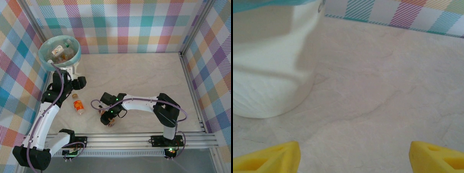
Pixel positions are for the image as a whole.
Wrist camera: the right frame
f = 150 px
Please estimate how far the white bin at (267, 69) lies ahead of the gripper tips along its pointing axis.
Still 9.5 cm.

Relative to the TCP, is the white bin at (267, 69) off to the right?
No.

